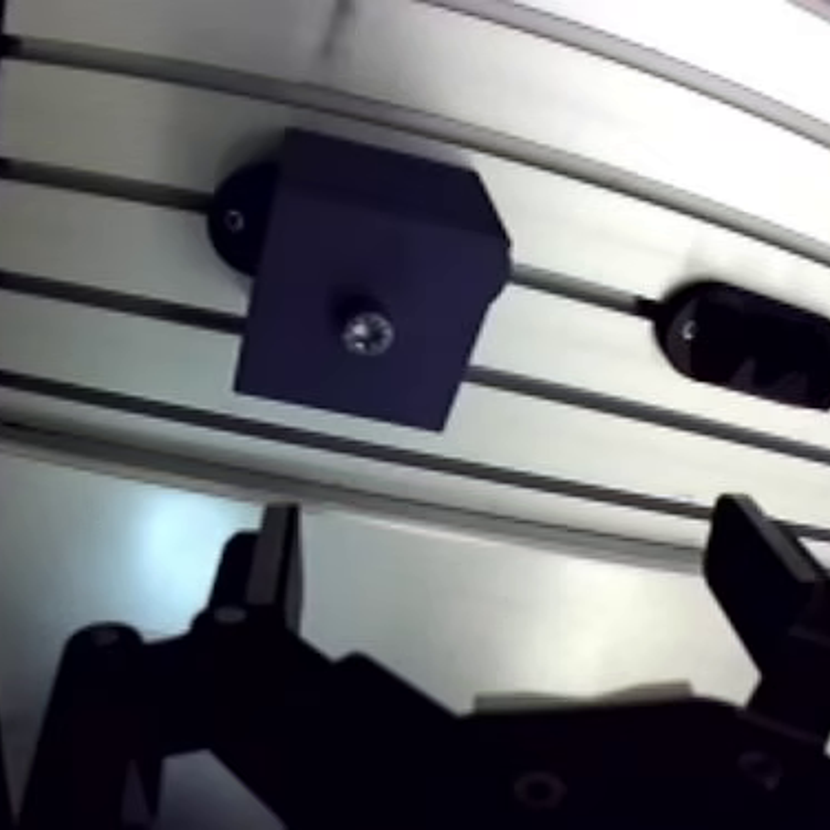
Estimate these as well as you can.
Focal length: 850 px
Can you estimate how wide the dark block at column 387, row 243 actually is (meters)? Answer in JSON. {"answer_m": 0.073}
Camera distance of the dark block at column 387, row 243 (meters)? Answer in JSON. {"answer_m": 0.256}
